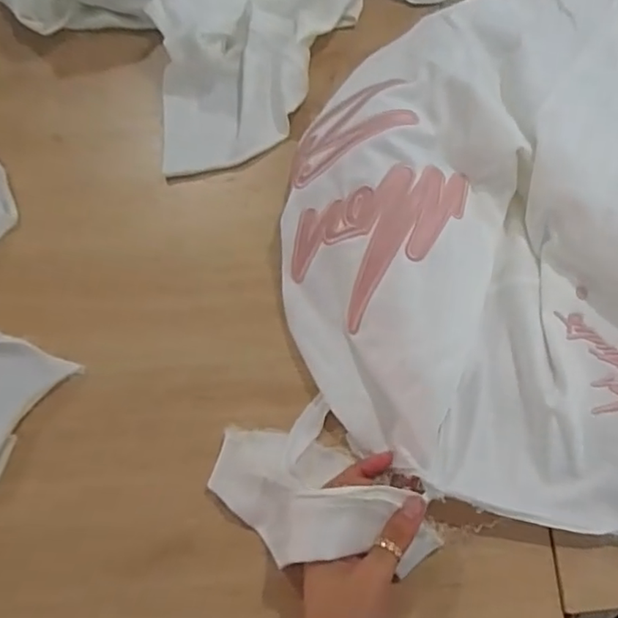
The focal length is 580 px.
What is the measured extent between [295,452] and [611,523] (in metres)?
0.231

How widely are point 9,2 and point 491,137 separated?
46.2 centimetres

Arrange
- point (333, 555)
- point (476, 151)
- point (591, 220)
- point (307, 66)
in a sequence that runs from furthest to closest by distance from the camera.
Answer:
point (307, 66) > point (476, 151) > point (591, 220) > point (333, 555)

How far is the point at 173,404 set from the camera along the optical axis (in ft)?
1.640

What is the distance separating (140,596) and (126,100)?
1.405ft

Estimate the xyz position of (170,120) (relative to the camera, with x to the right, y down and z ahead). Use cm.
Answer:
(-12.3, -17.9, 57.2)

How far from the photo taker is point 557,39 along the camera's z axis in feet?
1.658

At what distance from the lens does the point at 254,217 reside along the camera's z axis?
1.774 feet

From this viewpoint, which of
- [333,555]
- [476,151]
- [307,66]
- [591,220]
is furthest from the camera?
[307,66]

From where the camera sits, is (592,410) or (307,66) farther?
(307,66)

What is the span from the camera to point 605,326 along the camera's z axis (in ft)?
1.422

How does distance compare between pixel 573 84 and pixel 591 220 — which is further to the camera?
pixel 573 84

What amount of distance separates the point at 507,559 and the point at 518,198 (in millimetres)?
278

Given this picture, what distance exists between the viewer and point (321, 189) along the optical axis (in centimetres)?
47.0

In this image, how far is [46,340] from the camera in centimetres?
52.3

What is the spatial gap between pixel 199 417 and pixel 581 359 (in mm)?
303

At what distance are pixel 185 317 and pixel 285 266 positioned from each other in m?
0.099

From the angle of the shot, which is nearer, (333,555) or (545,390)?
(333,555)

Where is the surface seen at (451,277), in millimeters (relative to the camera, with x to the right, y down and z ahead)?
(111, -25, 431)

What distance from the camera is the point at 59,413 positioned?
1.654 feet

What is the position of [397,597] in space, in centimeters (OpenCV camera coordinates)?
(6.4, 19.3, 40.4)

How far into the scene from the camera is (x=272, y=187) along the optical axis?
54.4cm

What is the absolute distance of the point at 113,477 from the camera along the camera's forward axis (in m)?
0.487
